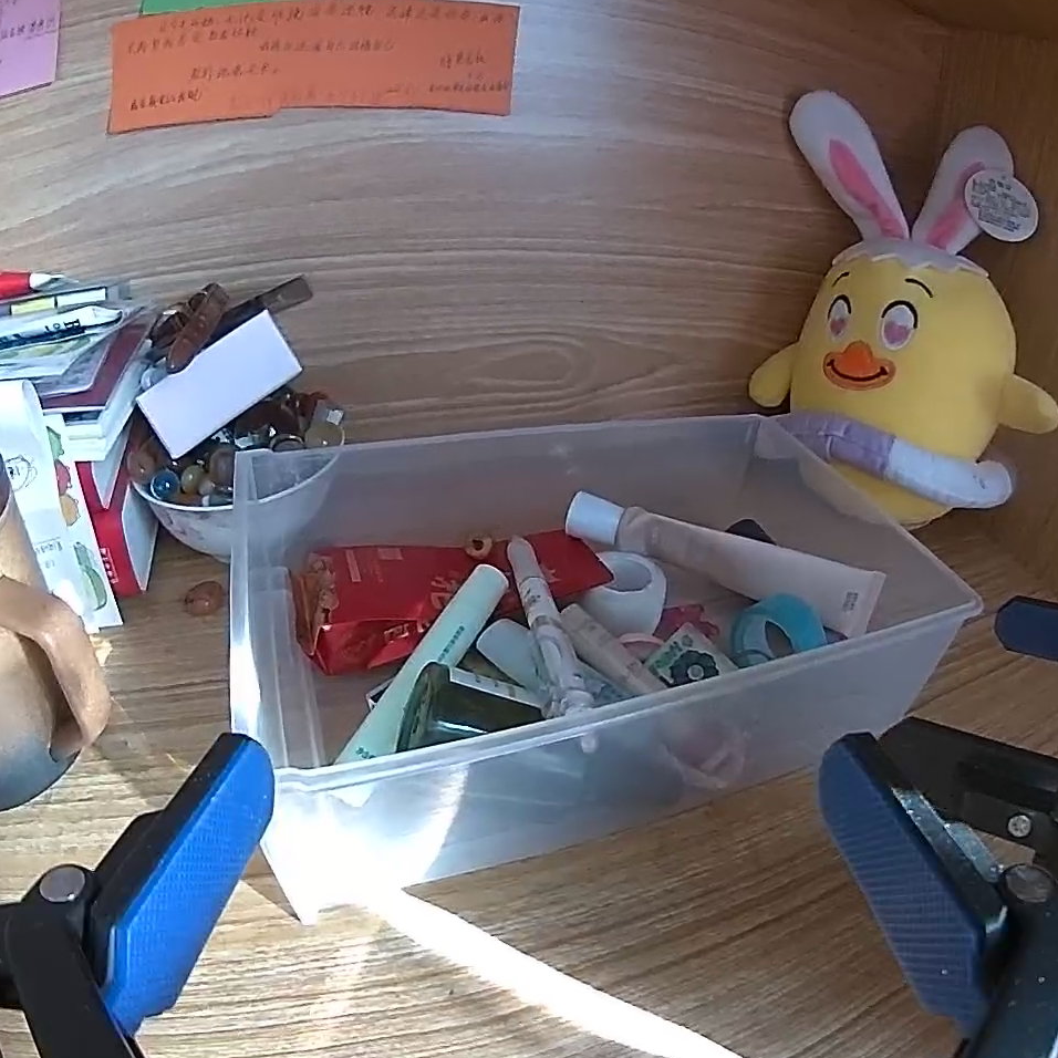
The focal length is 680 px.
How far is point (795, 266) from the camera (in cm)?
42.1
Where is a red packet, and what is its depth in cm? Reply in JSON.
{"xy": [366, 600], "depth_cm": 26.0}
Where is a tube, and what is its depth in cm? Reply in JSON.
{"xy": [759, 570], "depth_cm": 28.4}
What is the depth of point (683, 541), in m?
0.294
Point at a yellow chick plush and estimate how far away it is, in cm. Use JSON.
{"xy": [901, 381], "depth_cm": 33.5}
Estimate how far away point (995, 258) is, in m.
0.360
